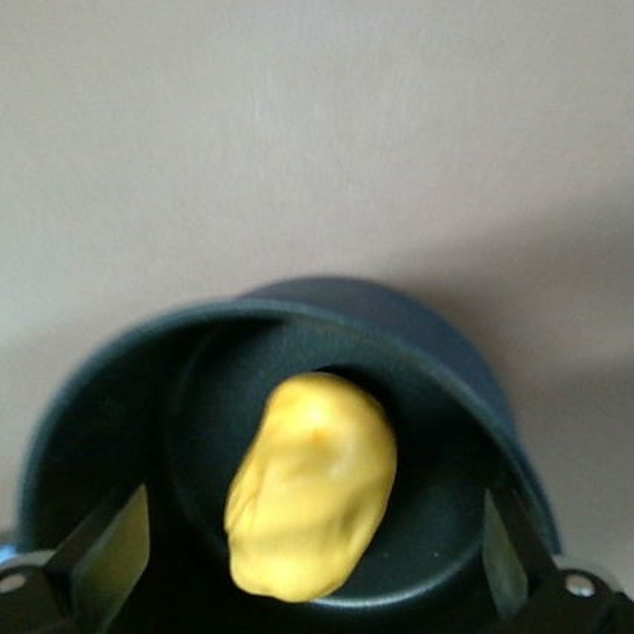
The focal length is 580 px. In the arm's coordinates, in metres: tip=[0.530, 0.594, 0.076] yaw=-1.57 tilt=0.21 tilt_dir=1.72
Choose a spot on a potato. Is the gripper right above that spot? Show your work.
Potato: at (312, 487)
Going straight down, the gripper lands at: (342, 461)
Offset right in the picture ≈ -0.009 m
Offset up in the picture ≈ -0.008 m
Picture right, in the arm's axes = (cos(yaw), sin(yaw)) = (cos(-1.57), sin(-1.57)) = (0.001, -1.000)
Picture up, in the arm's axes = (-sin(yaw), cos(yaw)) = (1.000, 0.001)
Move = offset right · picture right + offset up · picture up = -0.009 · (0.001, -1.000) + (-0.008) · (1.000, 0.001) = (-0.008, 0.009) m
Goal = tip + move = (0.530, 0.594) + (-0.008, 0.009) = (0.522, 0.603) m
Length of the move = √((-0.008)² + 0.009²) = 0.012 m
Lined up (within 0.02 m)? 0.012 < 0.02, so yes
